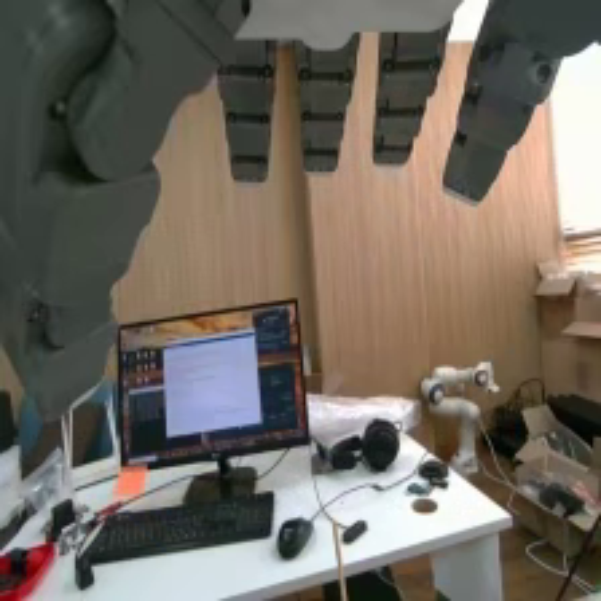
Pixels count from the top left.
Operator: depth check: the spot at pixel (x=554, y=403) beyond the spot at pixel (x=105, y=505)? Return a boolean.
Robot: true
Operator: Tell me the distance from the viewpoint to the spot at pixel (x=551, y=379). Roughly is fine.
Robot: 9 ft
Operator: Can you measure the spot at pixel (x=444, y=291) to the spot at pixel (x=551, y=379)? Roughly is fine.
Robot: 3 ft
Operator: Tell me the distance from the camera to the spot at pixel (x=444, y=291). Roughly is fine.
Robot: 9 ft
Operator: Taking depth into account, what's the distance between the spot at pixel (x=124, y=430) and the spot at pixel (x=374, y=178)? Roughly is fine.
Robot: 7 ft
